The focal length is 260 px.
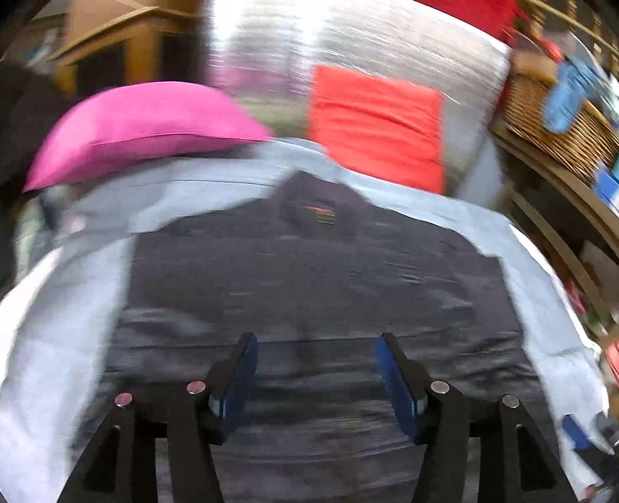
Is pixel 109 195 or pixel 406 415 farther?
pixel 109 195

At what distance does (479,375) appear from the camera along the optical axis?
0.221 meters

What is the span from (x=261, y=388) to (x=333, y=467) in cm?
9.6

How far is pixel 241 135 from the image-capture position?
1.091ft

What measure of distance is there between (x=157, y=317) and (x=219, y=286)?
8.0 centimetres

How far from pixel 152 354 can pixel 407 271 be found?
1.041 ft

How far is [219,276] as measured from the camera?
285 mm

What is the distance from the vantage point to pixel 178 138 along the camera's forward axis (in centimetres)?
28.7

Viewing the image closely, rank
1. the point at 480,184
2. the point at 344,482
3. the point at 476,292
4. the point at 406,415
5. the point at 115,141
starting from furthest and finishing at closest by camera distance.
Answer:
the point at 480,184 → the point at 476,292 → the point at 115,141 → the point at 344,482 → the point at 406,415

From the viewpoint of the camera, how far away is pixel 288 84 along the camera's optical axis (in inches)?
25.11

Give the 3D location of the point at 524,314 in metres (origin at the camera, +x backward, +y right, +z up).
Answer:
(-0.324, 0.381, -0.103)

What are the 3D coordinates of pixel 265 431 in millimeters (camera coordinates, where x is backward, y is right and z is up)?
(-172, -38, -148)

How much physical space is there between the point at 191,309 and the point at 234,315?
4.7 centimetres

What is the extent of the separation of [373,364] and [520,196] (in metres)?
0.995

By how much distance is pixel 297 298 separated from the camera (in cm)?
28.0

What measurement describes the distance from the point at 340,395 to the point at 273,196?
0.292 metres

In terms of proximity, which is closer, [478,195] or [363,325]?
[363,325]

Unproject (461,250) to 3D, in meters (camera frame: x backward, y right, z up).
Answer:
(-0.368, 0.248, 0.006)

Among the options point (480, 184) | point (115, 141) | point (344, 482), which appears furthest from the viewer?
point (480, 184)

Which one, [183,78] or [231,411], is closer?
[231,411]

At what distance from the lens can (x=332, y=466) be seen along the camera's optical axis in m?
0.153

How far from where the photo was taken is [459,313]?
0.931 ft

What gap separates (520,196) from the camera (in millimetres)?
748
